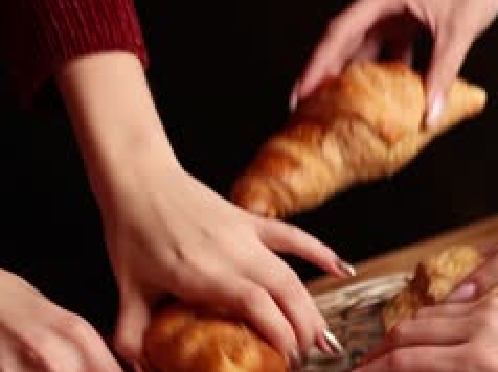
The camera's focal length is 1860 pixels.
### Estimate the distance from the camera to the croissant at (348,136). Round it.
89 cm

